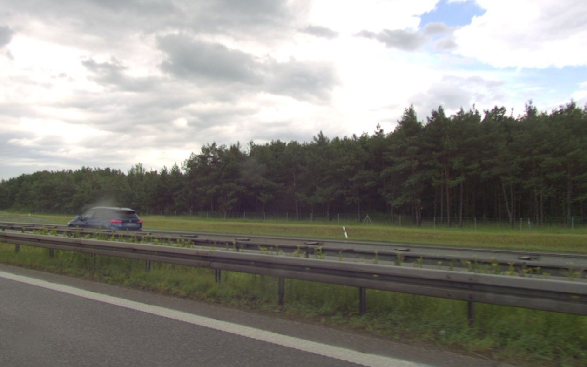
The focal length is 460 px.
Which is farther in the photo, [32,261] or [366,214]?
[366,214]

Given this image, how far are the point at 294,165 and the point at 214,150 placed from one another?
51.5ft

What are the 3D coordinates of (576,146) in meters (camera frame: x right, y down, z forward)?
(24.24, -3.09, 44.27)

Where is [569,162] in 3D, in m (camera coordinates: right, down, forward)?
(24.25, -1.72, 45.39)

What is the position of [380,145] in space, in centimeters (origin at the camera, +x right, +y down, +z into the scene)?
(1181, -510, 6717)

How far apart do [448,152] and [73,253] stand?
44.8 metres

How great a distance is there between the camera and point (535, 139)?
157 ft

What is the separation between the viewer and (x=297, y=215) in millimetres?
61715

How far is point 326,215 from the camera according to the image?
68287 mm

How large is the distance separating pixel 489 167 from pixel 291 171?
22801mm

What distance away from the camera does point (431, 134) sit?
51.7 metres

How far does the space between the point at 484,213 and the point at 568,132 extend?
24.3 meters

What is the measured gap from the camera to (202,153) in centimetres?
7108

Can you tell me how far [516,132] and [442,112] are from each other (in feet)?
28.1

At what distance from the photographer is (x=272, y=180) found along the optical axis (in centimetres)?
6281

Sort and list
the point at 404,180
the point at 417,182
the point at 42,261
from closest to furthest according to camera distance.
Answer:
the point at 42,261 → the point at 417,182 → the point at 404,180

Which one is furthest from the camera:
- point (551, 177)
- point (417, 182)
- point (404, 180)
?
point (404, 180)

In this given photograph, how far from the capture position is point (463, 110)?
51482 mm

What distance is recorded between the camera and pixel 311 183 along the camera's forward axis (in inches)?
2352

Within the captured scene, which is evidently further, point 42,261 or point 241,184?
point 241,184

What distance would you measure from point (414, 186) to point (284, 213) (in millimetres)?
26468

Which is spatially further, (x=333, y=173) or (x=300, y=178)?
(x=300, y=178)

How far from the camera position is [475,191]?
5882 centimetres
